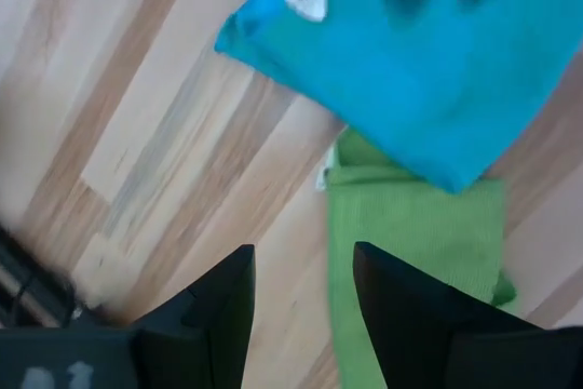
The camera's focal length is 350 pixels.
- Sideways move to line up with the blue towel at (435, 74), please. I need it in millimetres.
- right by 99mm
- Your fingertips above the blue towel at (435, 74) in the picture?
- no
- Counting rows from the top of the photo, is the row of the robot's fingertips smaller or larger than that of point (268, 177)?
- larger
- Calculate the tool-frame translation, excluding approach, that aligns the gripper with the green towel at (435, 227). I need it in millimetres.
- right by 100mm, down by 43mm
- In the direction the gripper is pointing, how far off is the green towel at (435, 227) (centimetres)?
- 11.6cm
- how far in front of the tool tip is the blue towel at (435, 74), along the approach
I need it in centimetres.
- 14.9cm
